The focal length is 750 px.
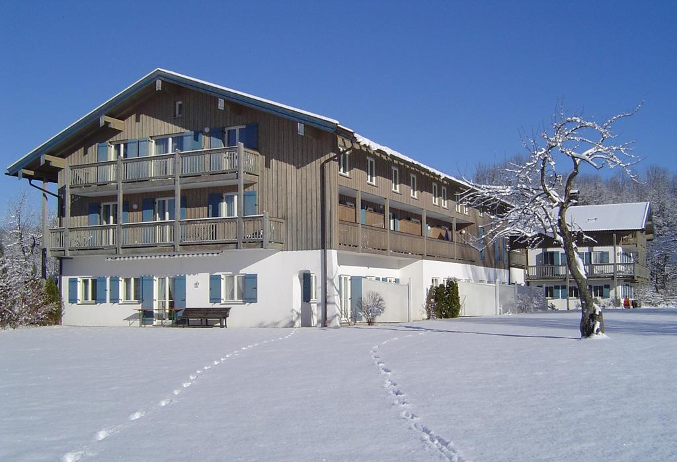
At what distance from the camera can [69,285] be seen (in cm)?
3183

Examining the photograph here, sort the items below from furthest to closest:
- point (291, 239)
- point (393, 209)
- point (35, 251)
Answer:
point (35, 251)
point (393, 209)
point (291, 239)

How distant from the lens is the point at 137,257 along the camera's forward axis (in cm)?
2958

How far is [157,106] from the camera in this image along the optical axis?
3081cm

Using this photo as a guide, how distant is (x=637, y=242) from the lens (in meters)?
54.6

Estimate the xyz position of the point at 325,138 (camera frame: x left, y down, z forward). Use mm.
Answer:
(468, -3359, 27047)

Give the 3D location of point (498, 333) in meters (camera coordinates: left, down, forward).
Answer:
(-4.34, 2.78, 20.19)

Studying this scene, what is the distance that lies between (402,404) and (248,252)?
19.1 metres

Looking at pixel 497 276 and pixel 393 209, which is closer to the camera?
pixel 393 209

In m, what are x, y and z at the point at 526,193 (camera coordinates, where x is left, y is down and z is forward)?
(-4.90, -0.98, 19.42)

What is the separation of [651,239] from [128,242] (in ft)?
161

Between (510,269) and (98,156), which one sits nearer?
(98,156)

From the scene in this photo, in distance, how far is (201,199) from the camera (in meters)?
29.6

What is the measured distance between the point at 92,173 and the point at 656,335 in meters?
22.5

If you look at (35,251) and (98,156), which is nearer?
(98,156)

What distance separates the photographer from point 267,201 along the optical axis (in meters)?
28.1

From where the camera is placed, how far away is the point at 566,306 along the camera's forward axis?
49375mm

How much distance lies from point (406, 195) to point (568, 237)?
635 inches

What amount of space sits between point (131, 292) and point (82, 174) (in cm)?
534

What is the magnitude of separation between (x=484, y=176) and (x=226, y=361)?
67.7 m

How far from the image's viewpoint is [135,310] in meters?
30.2

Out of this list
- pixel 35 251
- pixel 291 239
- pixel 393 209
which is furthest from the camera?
pixel 35 251

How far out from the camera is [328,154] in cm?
2694
